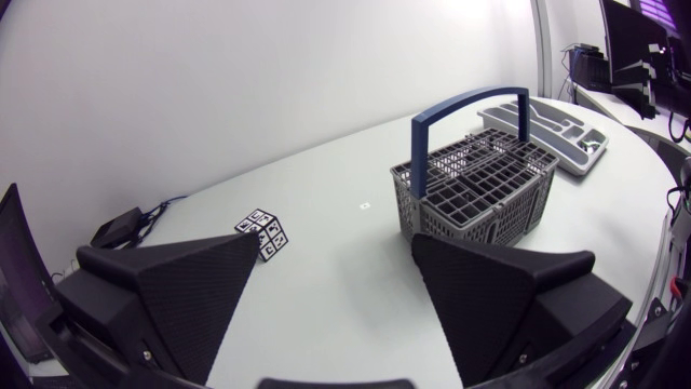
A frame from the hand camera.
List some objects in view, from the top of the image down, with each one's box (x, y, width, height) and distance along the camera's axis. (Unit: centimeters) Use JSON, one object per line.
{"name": "gray dishwasher cutlery basket", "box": [391, 88, 167, 157], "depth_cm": 24.1}
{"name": "black and white cube", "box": [235, 209, 53, 52], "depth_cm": 40.2}

